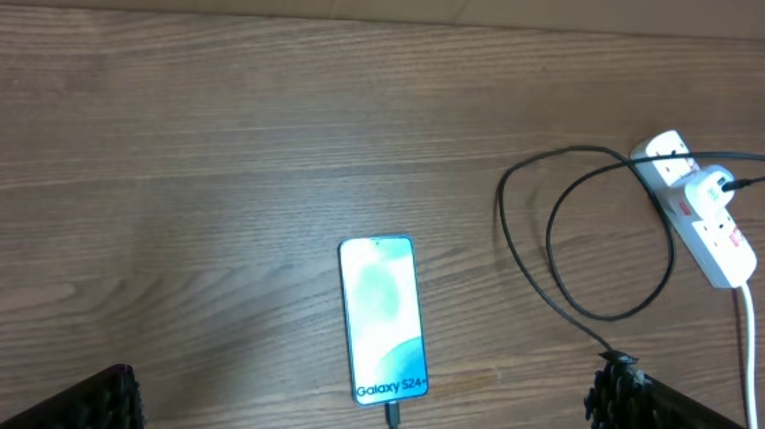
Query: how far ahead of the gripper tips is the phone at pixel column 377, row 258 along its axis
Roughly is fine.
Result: Approx. 12 inches.
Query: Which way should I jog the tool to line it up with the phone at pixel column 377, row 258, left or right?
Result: Right, judging by the image.
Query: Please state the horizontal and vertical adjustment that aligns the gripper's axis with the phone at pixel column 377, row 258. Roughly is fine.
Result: You'd move 1 inch right and 6 inches down.
